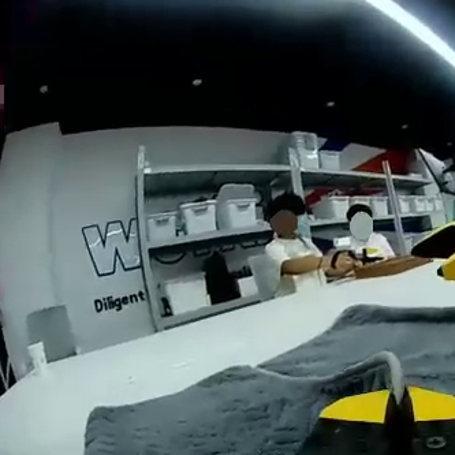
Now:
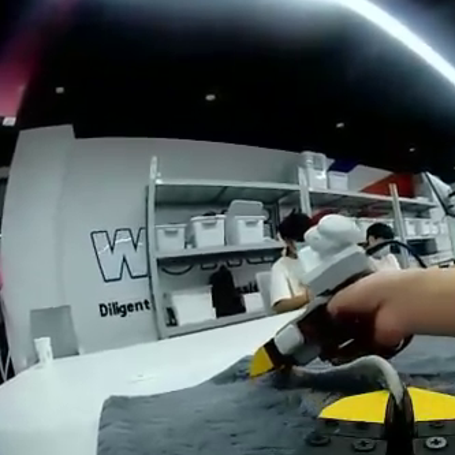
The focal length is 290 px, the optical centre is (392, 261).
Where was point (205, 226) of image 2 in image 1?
[196, 212]
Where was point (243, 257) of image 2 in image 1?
[236, 241]
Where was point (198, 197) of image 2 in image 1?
[188, 183]
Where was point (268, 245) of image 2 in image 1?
[261, 228]
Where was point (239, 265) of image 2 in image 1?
[232, 250]
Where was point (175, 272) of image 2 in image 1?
[168, 261]
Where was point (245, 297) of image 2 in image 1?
[239, 281]
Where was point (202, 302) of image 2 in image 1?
[197, 290]
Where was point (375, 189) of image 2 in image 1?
[367, 167]
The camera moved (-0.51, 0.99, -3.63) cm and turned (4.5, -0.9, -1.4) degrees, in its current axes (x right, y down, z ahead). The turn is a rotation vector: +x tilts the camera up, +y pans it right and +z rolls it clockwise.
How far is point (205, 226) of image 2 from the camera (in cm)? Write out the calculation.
In image 1: (196, 212)
Lens distortion: too large to triangulate
Depth by eye ≈ 189.5 cm
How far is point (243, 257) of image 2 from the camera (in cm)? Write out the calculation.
In image 1: (236, 241)
Lens distortion: too large to triangulate
Depth by eye ≈ 273.2 cm
